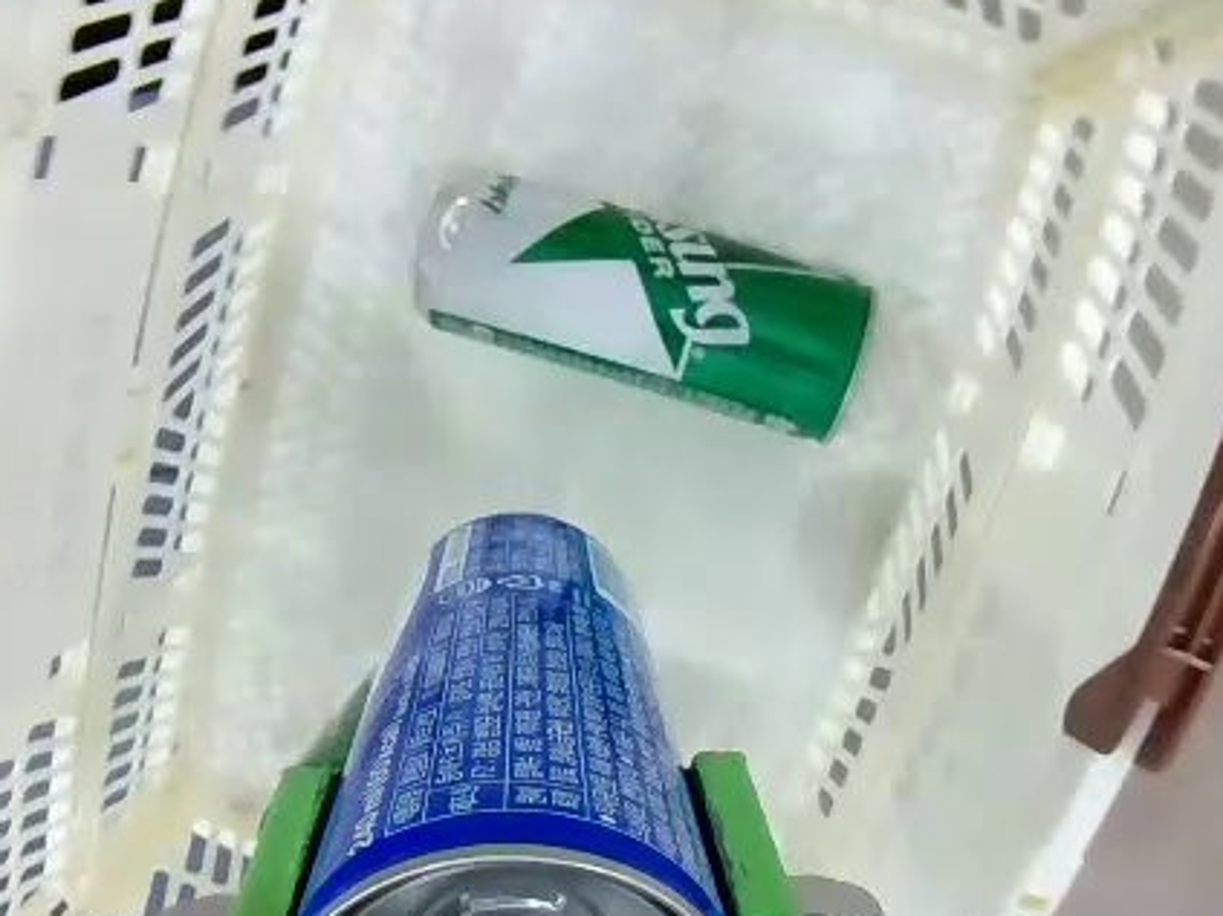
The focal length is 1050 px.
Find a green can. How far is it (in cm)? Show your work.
Position in the image: (651, 307)
Endpoints: (421, 235), (859, 366)
Apparent size = sqrt((859 - 421)^2 + (366 - 235)^2) = 457 px
Physical size: about 13.3 cm
Distance from the camera = focal length * physical size / apparent size = 1050 * 13.3 / 457 = 30.6 cm
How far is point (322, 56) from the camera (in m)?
0.33
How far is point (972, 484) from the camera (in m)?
0.28
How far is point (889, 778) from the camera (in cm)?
26.4
